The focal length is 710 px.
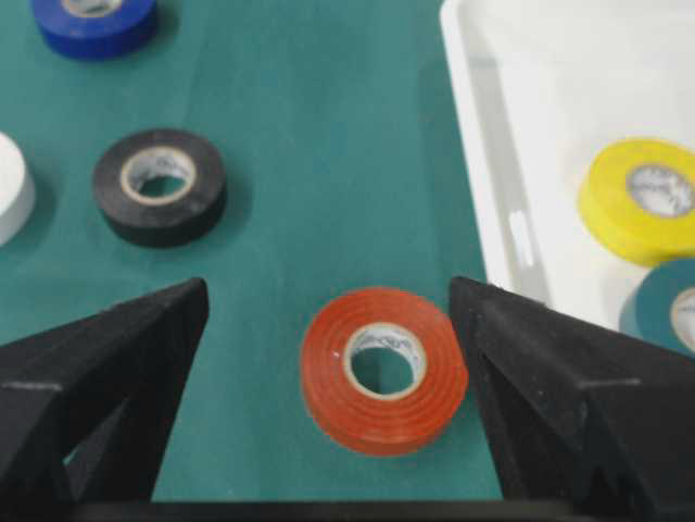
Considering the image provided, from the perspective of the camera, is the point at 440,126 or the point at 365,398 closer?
the point at 365,398

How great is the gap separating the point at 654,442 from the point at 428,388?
223 millimetres

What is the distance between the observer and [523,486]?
4.56 inches

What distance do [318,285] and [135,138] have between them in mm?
124

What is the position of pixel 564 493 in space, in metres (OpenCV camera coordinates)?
(0.036, 0.036, 0.115)

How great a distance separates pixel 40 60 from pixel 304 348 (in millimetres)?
255

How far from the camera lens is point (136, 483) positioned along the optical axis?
11.8 centimetres

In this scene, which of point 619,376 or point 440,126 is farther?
point 440,126

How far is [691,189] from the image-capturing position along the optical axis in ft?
1.188

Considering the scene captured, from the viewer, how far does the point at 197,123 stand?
0.400m

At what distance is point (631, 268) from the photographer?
35.7cm

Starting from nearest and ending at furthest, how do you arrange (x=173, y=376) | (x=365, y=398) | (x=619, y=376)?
(x=619, y=376) < (x=173, y=376) < (x=365, y=398)

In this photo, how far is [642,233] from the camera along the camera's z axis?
1.130 ft

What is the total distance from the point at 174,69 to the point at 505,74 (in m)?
0.200

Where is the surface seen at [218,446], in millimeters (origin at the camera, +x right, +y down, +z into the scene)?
(-53, 74, 300)

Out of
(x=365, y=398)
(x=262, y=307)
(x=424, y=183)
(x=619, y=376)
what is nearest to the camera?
(x=619, y=376)

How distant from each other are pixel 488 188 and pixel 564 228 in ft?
0.211

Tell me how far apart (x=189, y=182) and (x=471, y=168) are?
14.0 centimetres

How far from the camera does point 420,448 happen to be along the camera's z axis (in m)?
0.303

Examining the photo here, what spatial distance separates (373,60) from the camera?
43.4 cm

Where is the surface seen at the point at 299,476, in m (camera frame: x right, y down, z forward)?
(-0.019, 0.086, 0.295)

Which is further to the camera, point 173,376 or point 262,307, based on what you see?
point 262,307

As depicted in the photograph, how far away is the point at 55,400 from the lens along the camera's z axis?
87 millimetres
